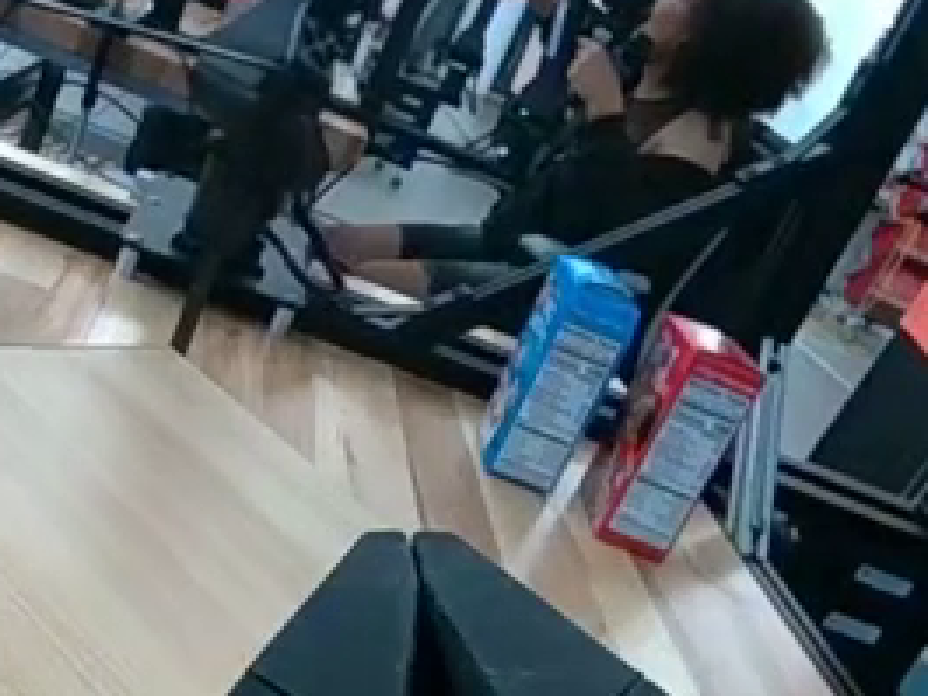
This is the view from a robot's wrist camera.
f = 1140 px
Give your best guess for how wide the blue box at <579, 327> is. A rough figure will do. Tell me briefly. Around 5 centimetres across.
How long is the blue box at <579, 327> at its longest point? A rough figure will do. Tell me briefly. I make the blue box at <579, 327> about 14 centimetres.
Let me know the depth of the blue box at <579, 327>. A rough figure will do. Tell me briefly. 64 centimetres, roughly.
